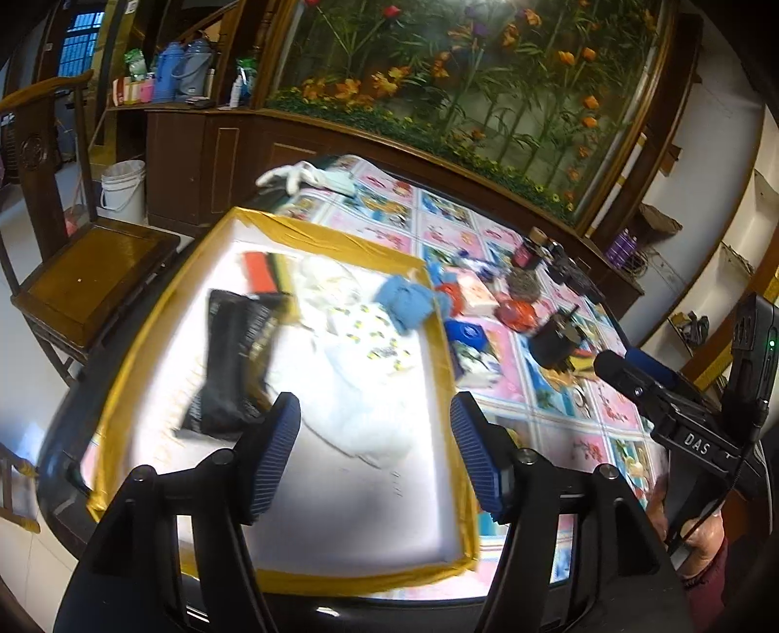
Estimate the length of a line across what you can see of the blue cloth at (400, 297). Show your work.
Real span: about 5.3 cm
Opposite edges: (384, 283), (424, 319)
Span in the image = sqrt((424 - 384)^2 + (319 - 283)^2) = 54 px
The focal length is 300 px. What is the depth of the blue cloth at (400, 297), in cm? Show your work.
Depth = focal length * real span / span in the image = 300 * 5.3 / 54 = 29.4 cm
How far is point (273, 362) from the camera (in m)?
0.23
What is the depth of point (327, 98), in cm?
110.0
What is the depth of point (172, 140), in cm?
103.6
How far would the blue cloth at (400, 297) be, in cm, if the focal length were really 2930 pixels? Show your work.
Depth = focal length * real span / span in the image = 2930 * 5.3 / 54 = 287.6 cm
